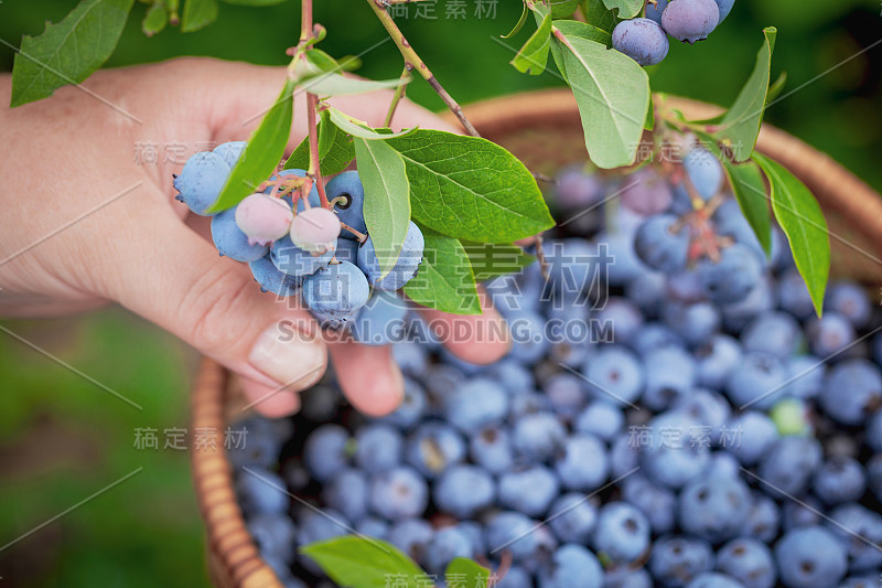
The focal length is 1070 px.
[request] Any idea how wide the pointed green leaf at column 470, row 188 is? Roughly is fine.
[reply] I'd say 3 centimetres.
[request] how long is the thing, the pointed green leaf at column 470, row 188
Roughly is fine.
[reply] My estimate is 5 centimetres.
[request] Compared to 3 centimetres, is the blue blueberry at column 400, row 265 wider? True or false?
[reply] False
